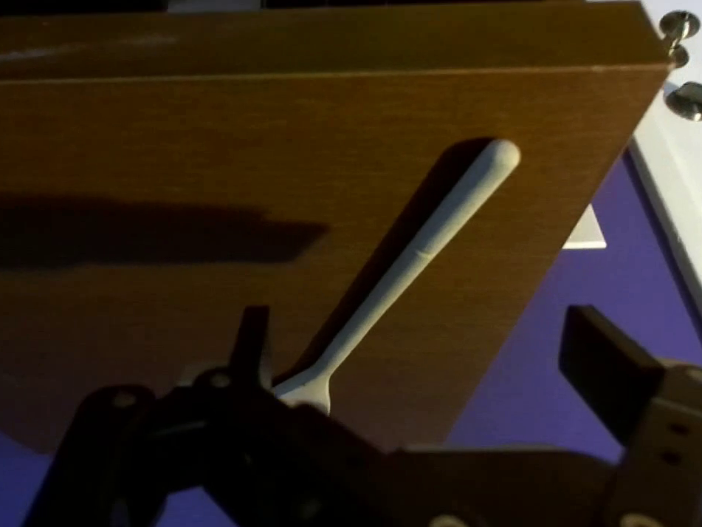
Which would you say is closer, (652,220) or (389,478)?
(389,478)

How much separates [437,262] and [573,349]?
9.1cm

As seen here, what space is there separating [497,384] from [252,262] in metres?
0.39

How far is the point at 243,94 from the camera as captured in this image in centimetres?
16.0

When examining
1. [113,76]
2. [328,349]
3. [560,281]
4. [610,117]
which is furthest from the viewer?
[560,281]

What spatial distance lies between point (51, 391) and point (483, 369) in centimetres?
28.7

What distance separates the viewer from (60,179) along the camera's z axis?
184 mm

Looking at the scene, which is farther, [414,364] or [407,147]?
[414,364]

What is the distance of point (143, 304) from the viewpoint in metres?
0.26

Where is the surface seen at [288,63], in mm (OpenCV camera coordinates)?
(-18, -58, 158)

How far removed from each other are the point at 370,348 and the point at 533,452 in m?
0.22

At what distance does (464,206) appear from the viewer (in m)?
0.19

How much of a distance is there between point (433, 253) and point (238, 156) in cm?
8.7

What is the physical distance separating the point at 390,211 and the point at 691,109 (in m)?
0.80

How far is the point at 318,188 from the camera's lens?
19.7cm

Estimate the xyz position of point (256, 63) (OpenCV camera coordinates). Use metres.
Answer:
(-0.028, -0.058, 0.157)

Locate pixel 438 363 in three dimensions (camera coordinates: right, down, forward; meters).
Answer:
(0.054, 0.062, 0.339)

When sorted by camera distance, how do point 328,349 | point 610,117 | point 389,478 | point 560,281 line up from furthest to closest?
point 560,281 → point 328,349 → point 610,117 → point 389,478

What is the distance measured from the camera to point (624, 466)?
3.19 inches

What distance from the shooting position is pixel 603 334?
0.467 feet

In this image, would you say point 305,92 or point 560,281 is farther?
point 560,281

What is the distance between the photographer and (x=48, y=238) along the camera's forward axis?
21.2 centimetres

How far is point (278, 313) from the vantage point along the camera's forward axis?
0.902ft
